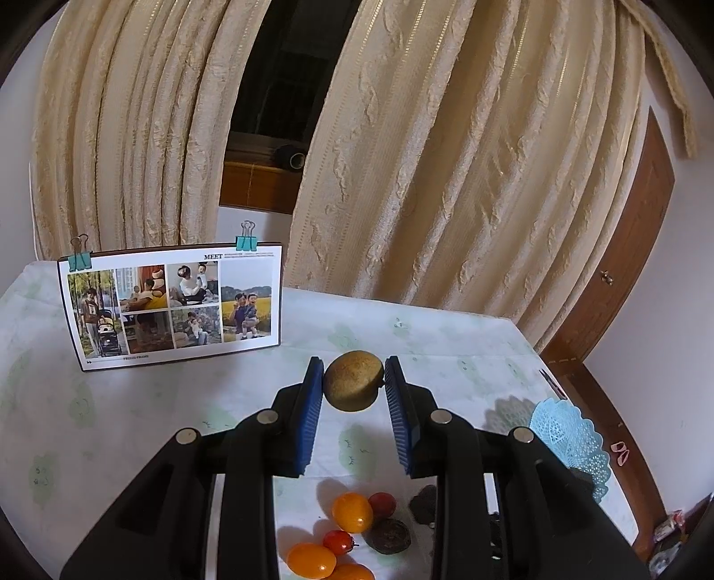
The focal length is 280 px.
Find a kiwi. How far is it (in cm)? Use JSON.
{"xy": [353, 377], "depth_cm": 10.9}
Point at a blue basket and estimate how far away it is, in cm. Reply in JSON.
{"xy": [558, 424], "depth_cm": 34.2}
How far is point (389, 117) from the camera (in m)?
0.490
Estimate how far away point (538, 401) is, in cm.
41.6
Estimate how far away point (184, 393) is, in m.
0.260
